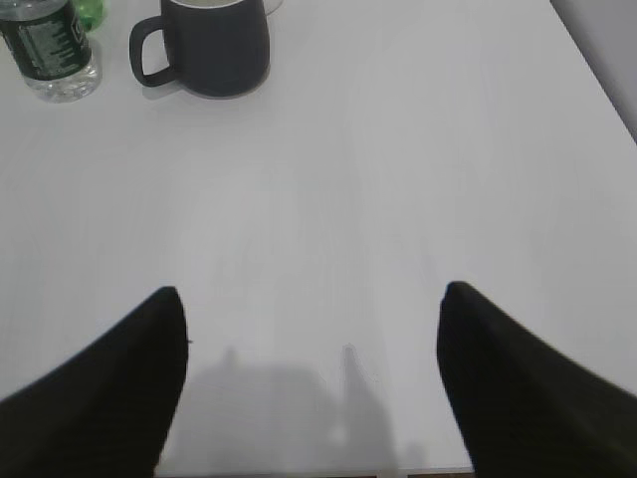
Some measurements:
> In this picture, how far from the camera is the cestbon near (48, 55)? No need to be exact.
38 centimetres
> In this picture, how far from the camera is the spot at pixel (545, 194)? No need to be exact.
37 centimetres
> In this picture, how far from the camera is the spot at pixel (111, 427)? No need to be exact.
8 centimetres
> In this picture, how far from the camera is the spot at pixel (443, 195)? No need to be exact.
37 centimetres
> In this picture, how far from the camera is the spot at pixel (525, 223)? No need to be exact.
36 centimetres
